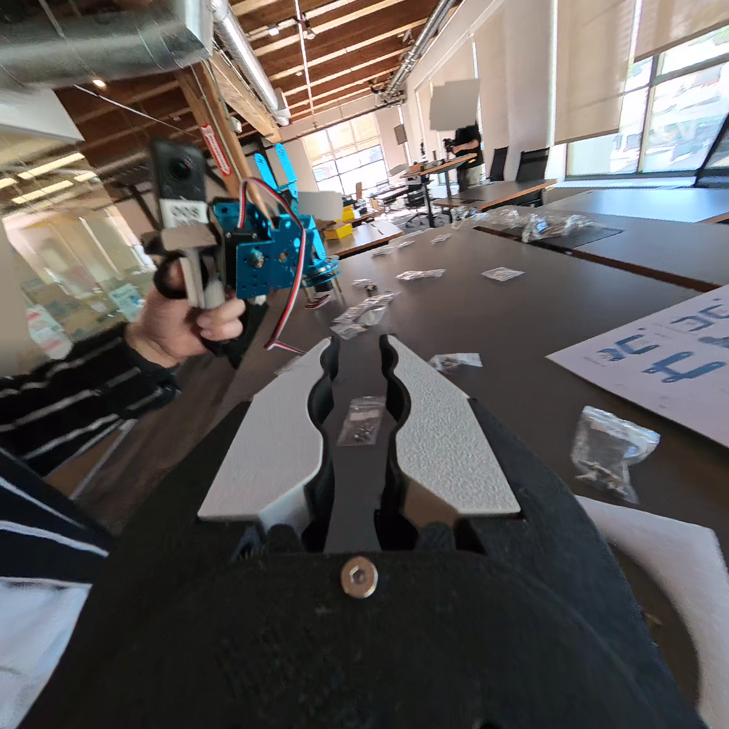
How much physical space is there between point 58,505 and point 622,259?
0.70 metres

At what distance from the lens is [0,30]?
2.10m

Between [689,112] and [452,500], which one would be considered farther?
[689,112]

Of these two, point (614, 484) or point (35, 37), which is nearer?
point (614, 484)

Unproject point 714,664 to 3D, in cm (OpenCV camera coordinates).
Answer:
(13.4, 11.5, 11.7)

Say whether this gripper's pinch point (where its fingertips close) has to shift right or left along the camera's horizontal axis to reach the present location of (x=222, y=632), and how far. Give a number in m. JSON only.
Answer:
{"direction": "left", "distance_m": 0.019}

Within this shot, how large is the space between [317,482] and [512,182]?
398.6 centimetres

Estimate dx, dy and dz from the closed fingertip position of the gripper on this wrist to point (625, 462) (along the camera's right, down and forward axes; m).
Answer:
(0.160, 0.073, 0.032)

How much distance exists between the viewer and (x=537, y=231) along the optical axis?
0.63m

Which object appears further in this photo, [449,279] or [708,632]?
[449,279]

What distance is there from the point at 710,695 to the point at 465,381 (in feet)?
0.75

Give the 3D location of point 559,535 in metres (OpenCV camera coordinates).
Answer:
(0.038, 0.033, 0.060)

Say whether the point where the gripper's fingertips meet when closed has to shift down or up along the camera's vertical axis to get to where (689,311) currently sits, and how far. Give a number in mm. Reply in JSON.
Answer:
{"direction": "up", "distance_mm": 39}

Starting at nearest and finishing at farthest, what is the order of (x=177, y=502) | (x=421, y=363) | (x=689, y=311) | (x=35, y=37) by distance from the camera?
(x=177, y=502), (x=421, y=363), (x=689, y=311), (x=35, y=37)

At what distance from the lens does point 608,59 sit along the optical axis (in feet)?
10.95

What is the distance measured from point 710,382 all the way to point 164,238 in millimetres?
412

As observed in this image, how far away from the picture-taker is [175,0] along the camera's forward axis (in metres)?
2.14

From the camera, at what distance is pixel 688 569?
140mm

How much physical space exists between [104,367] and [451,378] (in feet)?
1.19

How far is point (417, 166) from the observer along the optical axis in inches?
173.23

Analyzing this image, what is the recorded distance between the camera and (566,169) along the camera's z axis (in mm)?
4492

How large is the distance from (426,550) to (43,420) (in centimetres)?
42.4

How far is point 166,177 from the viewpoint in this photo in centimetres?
27.9

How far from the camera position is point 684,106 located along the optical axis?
294.7 cm

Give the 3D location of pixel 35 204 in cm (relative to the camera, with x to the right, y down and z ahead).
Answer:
(-282.9, -137.1, 262.6)

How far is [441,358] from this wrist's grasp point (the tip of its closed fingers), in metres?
0.21

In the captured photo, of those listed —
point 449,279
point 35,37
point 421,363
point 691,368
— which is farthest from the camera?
point 35,37
